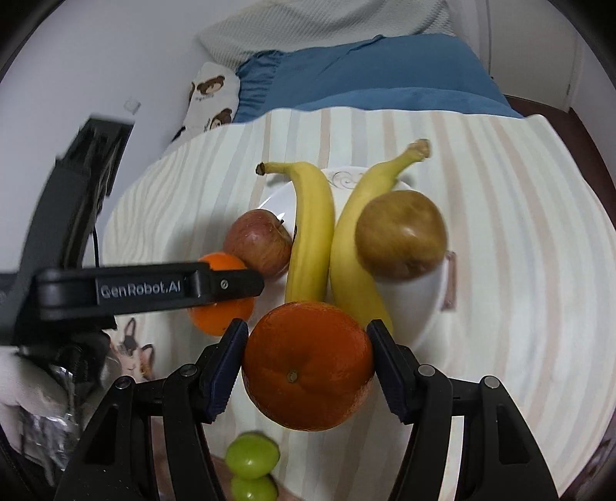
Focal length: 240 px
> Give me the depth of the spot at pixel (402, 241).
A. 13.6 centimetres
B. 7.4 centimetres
A
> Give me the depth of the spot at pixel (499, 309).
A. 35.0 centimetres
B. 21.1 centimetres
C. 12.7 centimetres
C
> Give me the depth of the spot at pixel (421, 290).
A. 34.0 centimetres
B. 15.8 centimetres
B
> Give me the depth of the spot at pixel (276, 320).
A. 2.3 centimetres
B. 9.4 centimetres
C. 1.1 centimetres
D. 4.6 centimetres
B
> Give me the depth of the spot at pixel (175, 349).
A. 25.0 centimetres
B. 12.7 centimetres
A
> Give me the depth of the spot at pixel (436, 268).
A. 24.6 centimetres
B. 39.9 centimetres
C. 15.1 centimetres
C
